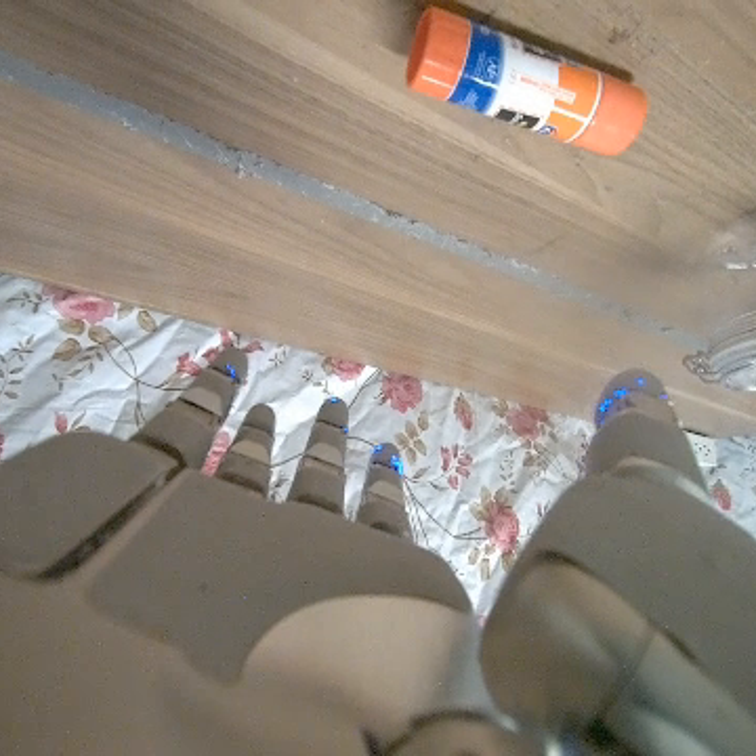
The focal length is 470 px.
1. Please estimate the real-world length of the glue stick, taking its longest visible dimension. In mm, please. Leave out the unit.
107
2. Tell me how far into the scene the glue stick sits, measured from the camera. In mm, please. Leave out the unit.
189
